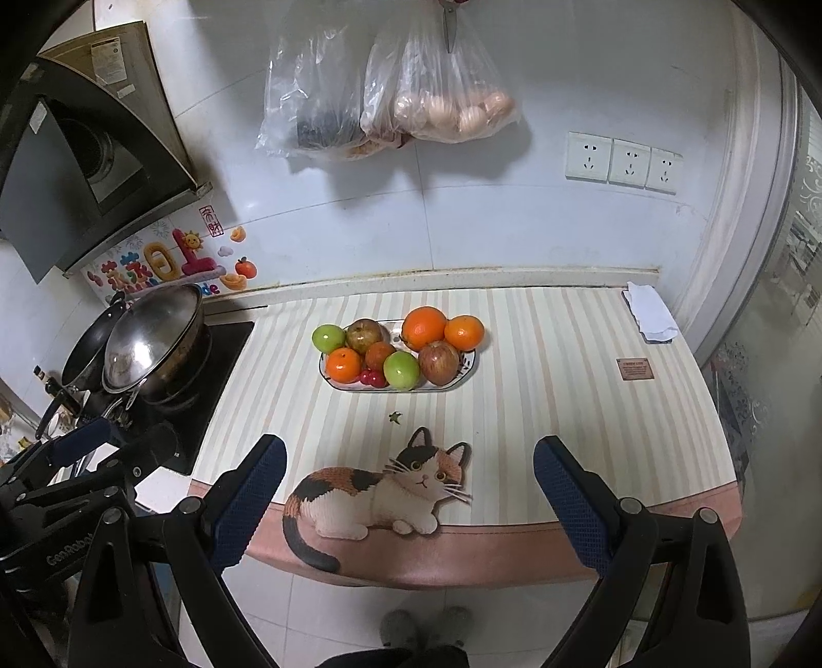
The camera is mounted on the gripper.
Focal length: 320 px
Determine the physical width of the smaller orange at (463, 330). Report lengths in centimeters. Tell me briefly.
6.4 cm, roughly.
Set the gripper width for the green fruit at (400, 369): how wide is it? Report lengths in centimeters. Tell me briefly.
Approximately 5.5 cm.
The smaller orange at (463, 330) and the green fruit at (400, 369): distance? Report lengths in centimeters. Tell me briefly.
It's about 11.8 cm.
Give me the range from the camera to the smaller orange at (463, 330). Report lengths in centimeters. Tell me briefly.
It's 50.0 cm away.
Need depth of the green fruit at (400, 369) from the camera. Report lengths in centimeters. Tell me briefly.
About 47.8 cm from the camera.
